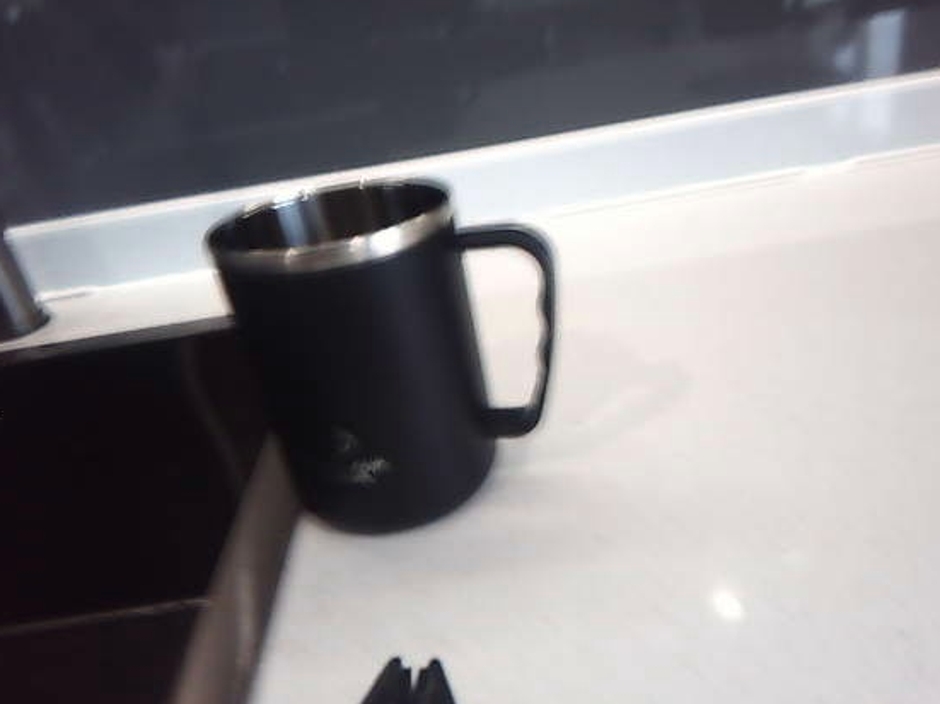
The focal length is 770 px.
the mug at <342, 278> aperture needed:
11 cm
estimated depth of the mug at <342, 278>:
24 cm
